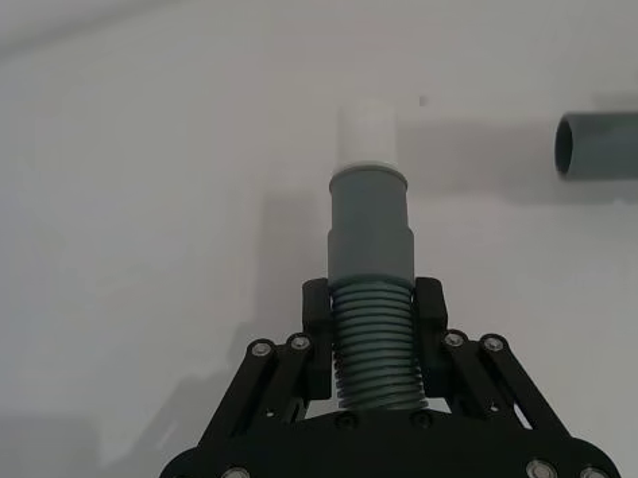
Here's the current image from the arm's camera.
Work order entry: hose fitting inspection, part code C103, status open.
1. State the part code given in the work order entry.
C103
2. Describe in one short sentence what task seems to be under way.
A robot gripper is holding a grey ribbed hose fitting, perhaps to connect it to another part.
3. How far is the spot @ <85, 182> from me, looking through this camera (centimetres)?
18.7
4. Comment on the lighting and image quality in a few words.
Dim, soft lighting with slight blur
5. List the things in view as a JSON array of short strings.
["black two-finger gripper", "grey ribbed hose fitting", "white cylindrical piece", "grey tube", "pale surface"]
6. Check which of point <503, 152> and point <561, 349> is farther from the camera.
point <503, 152>
